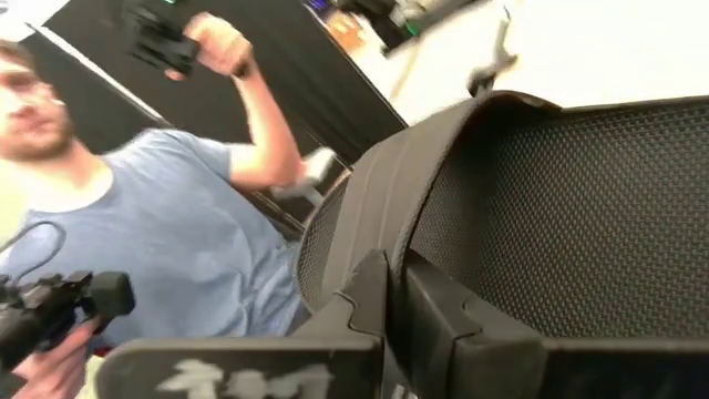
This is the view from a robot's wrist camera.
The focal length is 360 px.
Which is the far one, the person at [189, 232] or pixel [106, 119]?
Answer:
Pixel [106, 119] is deeper.
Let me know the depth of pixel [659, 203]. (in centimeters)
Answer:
Its depth is about 12 cm.
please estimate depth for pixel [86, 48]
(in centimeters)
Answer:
165 cm, roughly.
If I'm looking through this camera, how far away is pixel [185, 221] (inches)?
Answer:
Maybe 27 in.
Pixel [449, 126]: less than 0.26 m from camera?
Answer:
yes
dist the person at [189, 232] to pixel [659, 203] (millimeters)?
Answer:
Straight line: 705 mm.
